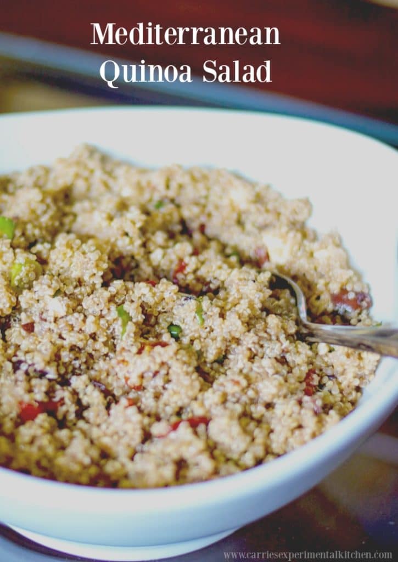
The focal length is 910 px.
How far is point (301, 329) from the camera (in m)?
0.424
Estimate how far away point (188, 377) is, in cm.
37.9
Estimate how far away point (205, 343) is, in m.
0.402
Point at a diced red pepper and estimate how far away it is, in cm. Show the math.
Pixel: (190, 422)
Opposite edges: (169, 427), (208, 419)
Span in pixels = √((208 - 169)² + (427 - 419)²) = 40 px
Actual span ≈ 1.6 cm
Distance = focal length × actual span / span in pixels = 910 × 1.6 / 40 = 36.4 cm
